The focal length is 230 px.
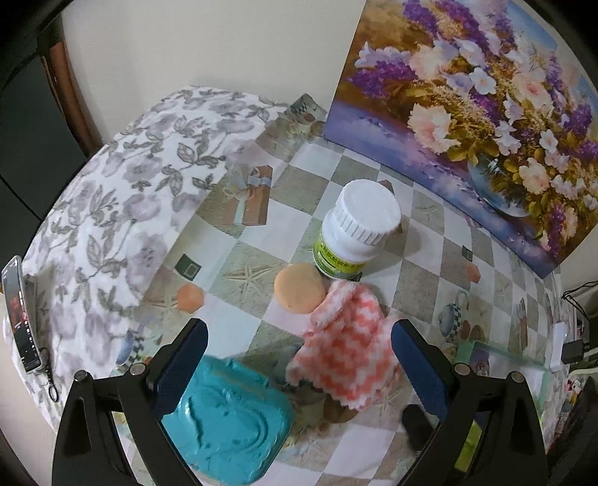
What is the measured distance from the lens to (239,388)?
0.117 metres

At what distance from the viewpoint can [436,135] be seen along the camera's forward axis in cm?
25.7

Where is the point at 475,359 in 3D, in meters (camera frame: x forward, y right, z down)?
(0.200, 0.220, 0.128)

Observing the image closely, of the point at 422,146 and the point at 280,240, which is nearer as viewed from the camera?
the point at 280,240

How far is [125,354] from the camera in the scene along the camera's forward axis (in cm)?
17.5

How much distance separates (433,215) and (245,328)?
1.001ft

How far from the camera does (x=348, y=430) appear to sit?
181mm

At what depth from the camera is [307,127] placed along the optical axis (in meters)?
0.344

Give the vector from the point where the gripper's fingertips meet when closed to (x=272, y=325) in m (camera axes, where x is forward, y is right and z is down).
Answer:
(0.087, -0.025, 0.033)

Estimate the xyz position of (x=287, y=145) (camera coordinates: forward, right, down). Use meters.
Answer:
(0.317, -0.016, -0.168)

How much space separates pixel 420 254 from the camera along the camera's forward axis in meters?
0.273

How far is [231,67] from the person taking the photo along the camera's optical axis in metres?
0.351

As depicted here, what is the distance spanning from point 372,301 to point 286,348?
9.8cm

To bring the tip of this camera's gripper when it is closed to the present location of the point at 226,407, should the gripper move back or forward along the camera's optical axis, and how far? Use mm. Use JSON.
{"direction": "back", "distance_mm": 22}

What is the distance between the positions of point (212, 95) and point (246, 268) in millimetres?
397

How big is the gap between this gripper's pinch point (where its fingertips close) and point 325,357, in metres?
0.075

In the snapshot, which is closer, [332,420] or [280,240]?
[332,420]

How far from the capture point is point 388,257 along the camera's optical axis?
0.265 meters

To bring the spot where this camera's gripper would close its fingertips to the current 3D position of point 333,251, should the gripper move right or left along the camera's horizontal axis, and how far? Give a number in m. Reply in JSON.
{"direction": "right", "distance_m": 0.030}

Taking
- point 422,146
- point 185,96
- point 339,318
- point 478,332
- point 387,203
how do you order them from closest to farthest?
point 387,203 < point 339,318 < point 478,332 < point 422,146 < point 185,96

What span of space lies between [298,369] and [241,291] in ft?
0.340

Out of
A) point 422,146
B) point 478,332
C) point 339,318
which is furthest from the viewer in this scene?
point 422,146

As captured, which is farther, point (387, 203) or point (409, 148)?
point (409, 148)

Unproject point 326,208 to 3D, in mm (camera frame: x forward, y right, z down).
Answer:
(282, 36, -61)

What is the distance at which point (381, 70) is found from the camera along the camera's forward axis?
22.2cm

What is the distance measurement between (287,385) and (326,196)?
0.746 feet

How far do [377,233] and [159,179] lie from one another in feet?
0.969
